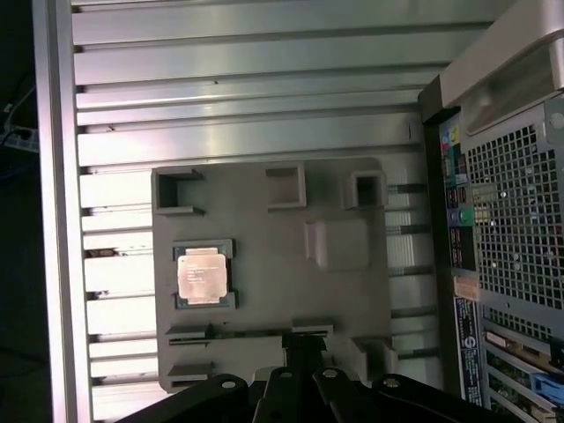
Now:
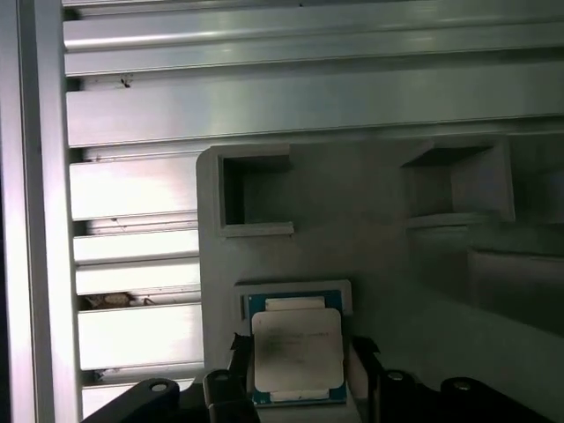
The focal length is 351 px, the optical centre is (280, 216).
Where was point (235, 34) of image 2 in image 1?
[173, 100]
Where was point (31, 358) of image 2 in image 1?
[59, 284]
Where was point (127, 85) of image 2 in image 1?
[112, 129]
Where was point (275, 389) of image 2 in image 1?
[190, 297]
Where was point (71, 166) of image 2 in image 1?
[81, 176]
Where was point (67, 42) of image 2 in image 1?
[78, 106]
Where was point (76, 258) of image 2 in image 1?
[83, 229]
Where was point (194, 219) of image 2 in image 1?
[149, 207]
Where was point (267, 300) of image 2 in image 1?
[187, 250]
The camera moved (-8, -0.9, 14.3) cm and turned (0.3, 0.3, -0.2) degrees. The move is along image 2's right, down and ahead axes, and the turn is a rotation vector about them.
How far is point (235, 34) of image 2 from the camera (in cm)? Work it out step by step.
Match in image 1: (173, 100)
Lens distortion: small
Without the rotation = (173, 100) rotated by (-0.3, -0.3, 0.2) degrees = (172, 101)
Shift in y = 101 - 34 = 67 px
Pixels from centre = 101 - 216 = -115 px
Depth = (focal length · move down - pixels from centre · move ahead) / shift = (351 · (-0.9) - (-115) · 14.3) / 67 = (-315.9 - (-1644.5)) / 67 = 1328.6 / 67 = 19.8 cm
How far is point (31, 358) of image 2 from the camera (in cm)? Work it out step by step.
Match in image 1: (59, 284)
Lens distortion: small
Without the rotation = (59, 284) rotated by (-0.3, -0.3, 0.2) degrees = (56, 285)
Shift in y = 285 - 358 = -73 px
Pixels from centre = 285 - 216 = 69 px
Depth = (focal length · move down - pixels from centre · move ahead) / shift = (351 · (-0.9) - 69 · 14.3) / (-73) = (-315.9 - 986.7) / (-73) = -1302.6 / (-73) = 17.8 cm
